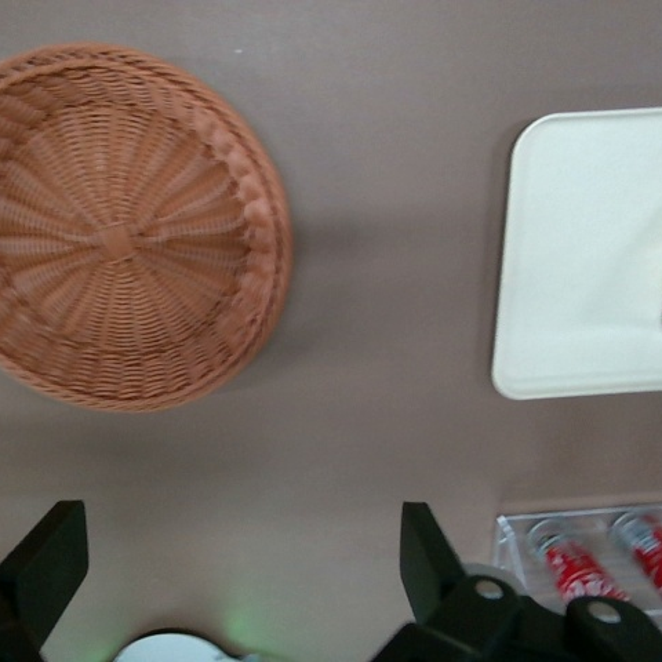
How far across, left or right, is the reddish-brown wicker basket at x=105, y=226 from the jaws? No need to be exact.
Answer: 14cm left, approximately.
